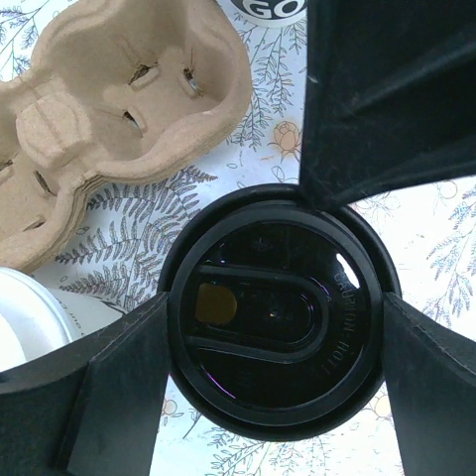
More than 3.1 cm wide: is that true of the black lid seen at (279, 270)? Yes
